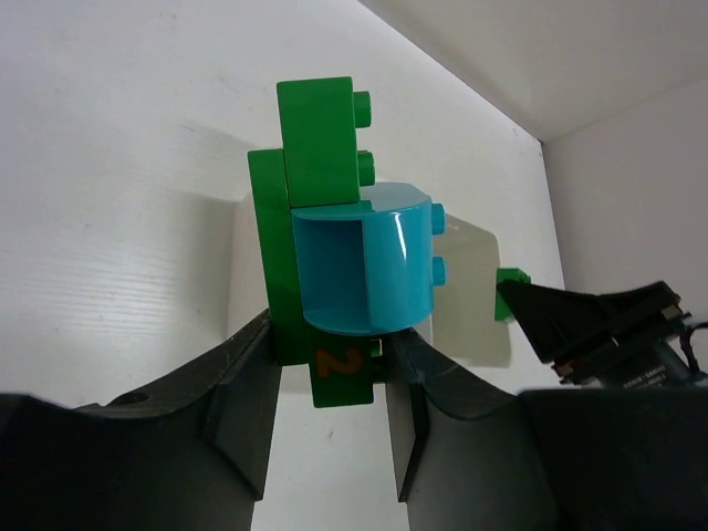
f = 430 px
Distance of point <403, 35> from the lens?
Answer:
61.2 cm
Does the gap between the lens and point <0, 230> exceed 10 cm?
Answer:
yes
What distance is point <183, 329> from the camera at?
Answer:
30.6 cm
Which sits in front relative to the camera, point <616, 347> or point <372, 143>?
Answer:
point <616, 347>
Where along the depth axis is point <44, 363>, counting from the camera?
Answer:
24.8 cm
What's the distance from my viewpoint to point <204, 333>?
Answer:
31.6 cm
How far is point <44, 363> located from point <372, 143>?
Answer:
37.8 cm
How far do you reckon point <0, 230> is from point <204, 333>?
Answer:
13.5 cm
